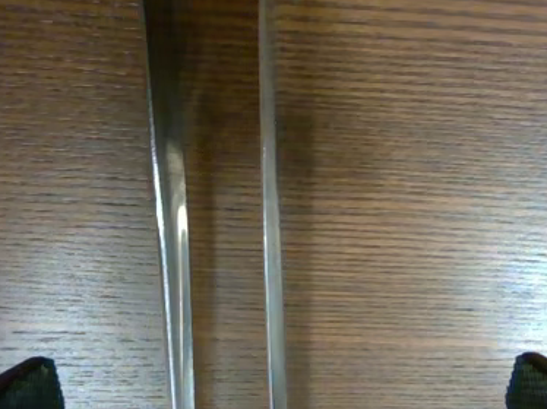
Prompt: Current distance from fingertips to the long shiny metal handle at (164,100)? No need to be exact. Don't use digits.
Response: Seven centimetres

